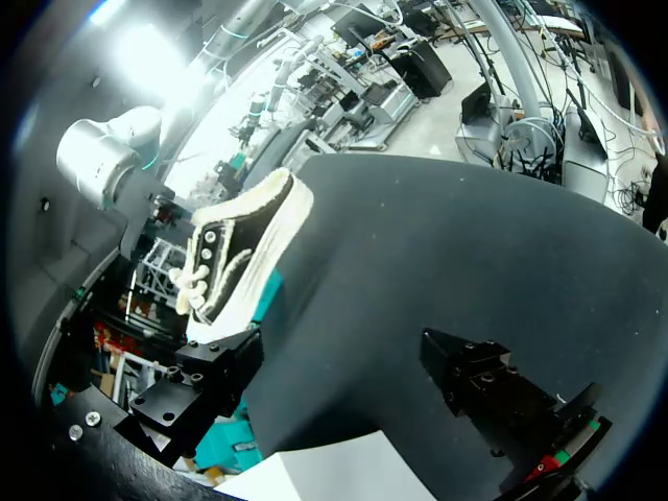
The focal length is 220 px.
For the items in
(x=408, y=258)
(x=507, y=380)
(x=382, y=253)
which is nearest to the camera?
(x=507, y=380)

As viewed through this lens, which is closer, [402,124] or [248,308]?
[248,308]

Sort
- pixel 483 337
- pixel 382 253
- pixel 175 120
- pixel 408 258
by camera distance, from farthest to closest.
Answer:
pixel 175 120
pixel 382 253
pixel 408 258
pixel 483 337

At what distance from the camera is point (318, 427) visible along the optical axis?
0.865ft

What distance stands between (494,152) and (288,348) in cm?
109.8

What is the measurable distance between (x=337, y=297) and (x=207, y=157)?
564.7cm

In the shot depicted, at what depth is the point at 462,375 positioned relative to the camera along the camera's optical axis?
61 mm

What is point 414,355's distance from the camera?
0.23 metres

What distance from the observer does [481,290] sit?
0.20 meters

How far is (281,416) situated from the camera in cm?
32.7

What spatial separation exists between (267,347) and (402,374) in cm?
33.7

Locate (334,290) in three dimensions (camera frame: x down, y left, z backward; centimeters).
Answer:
(5.8, 1.0, -37.3)

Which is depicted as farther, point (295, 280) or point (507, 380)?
point (295, 280)

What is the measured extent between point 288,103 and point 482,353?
18.075 ft

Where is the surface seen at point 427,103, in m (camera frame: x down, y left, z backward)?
(-1.500, -0.852, -1.657)

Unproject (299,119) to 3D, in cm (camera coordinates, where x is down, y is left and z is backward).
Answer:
(-320.3, 96.7, -436.5)

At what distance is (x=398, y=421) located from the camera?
196 mm

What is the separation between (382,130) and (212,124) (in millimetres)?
4537

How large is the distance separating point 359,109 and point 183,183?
186.25 inches

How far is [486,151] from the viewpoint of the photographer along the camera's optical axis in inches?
30.74

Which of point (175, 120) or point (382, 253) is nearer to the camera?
point (382, 253)

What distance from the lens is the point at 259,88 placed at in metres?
3.90

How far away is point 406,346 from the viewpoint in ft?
0.78
